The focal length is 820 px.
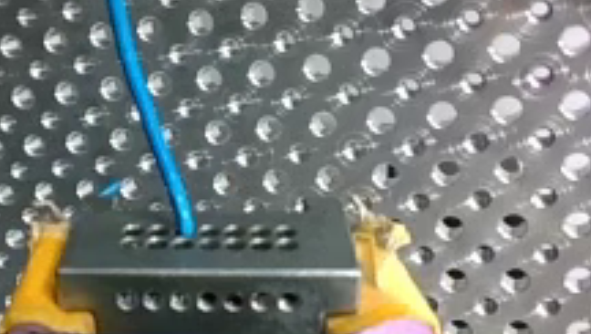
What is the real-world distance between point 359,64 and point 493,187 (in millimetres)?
61

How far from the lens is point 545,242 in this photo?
28.6 centimetres

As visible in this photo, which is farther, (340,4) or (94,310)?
(340,4)

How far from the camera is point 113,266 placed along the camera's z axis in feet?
0.380

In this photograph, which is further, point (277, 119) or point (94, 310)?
point (277, 119)

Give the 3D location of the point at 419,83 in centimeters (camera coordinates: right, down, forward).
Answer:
(4.1, -2.7, 27.9)

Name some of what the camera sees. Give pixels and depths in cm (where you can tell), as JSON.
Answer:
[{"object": "blue cable", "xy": [132, 72]}, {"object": "table", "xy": [515, 72], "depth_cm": 27.1}, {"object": "connector", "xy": [212, 250], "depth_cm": 12.0}]

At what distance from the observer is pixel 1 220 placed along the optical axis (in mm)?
341

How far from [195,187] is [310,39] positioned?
0.238 ft

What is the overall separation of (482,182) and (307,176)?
0.060m

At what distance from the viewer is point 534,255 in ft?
0.946

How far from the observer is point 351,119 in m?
0.288

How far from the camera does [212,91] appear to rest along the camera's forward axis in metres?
0.298

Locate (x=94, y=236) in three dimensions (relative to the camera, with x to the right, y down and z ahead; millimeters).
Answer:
(-31, 11, 122)

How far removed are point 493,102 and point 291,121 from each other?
0.068 meters

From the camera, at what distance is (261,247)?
121mm

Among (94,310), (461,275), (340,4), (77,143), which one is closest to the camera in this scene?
(94,310)

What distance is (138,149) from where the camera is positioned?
0.312 metres
